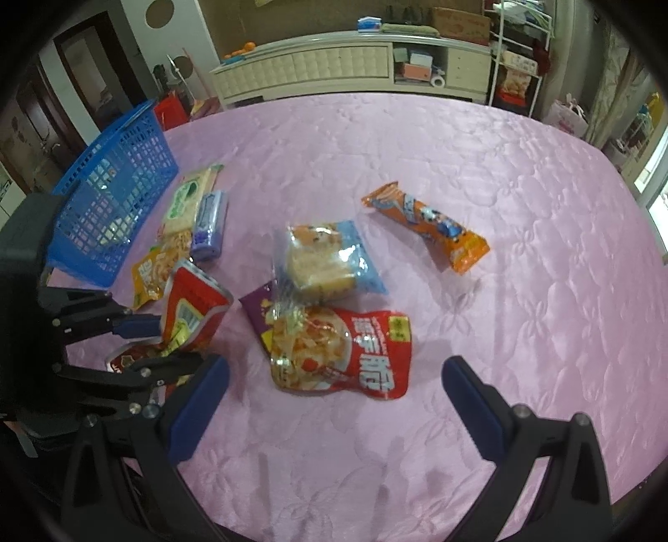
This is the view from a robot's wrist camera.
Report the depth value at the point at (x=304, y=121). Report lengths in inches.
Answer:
12.3 in
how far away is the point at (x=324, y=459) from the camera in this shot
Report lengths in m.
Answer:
0.131 m
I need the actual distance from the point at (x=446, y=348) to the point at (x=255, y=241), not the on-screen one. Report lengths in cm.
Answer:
17.5 cm
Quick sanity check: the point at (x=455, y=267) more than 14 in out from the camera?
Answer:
Nope
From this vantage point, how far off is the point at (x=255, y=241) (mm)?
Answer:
215 mm
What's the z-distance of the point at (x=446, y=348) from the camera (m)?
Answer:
0.154 m
